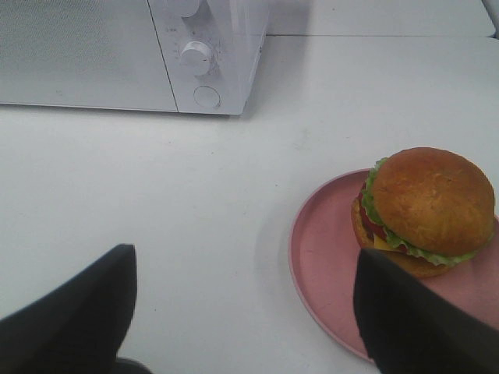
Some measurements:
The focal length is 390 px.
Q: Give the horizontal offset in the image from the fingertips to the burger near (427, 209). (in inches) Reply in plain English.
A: Laterally, the burger near (427, 209) lies away from the gripper tips by 6 in to the right.
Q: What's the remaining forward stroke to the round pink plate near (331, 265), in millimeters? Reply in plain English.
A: Along where the gripper points, the separation between its tips and the round pink plate near (331, 265) is 226 mm.
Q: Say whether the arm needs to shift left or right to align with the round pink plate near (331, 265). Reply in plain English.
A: To center on the round pink plate near (331, 265), the arm must translate right.
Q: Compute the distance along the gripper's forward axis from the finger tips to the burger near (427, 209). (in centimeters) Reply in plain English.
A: The forward offset of the burger near (427, 209) from the gripper's fingertips along the approach axis is 18 cm.
